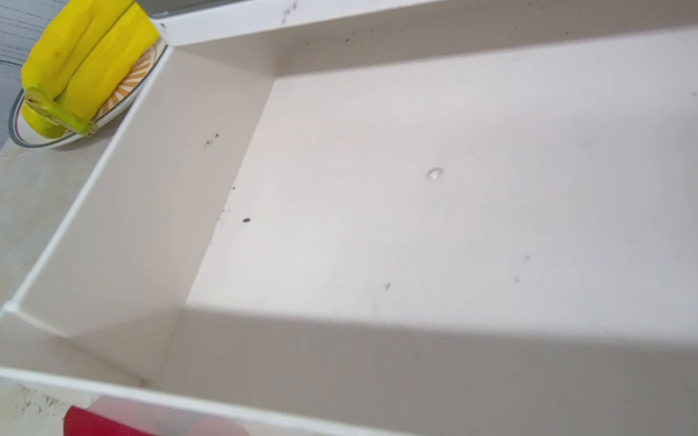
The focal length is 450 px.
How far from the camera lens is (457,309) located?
0.122 metres

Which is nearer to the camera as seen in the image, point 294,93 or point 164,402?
point 164,402

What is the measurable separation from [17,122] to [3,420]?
0.977ft

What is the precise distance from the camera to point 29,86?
0.390 meters

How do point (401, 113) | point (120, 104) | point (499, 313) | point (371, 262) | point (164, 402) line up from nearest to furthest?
point (164, 402) < point (499, 313) < point (371, 262) < point (401, 113) < point (120, 104)

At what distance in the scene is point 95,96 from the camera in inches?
16.35

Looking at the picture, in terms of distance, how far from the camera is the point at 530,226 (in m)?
0.126

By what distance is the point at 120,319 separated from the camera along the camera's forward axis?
13.5cm

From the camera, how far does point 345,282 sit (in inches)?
5.53

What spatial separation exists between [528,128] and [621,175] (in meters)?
0.030

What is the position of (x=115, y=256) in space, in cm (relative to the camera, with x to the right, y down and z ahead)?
(-7.0, 1.1, 13.5)

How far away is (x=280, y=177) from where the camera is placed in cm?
17.2

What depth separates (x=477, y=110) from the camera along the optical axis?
0.153m

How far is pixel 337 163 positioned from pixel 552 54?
0.080 metres

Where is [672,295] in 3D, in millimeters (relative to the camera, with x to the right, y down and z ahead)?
(76, 17, 105)

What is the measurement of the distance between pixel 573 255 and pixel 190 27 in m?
0.140

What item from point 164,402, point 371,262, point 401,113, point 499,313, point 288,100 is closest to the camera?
point 164,402

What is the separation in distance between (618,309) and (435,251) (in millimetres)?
49

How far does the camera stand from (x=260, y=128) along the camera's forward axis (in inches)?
7.38

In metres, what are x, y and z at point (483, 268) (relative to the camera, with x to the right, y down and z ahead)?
(0.038, 0.014, 0.126)

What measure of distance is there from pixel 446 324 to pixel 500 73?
85 millimetres

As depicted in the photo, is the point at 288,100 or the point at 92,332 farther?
the point at 288,100

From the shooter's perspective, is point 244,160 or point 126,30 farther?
point 126,30
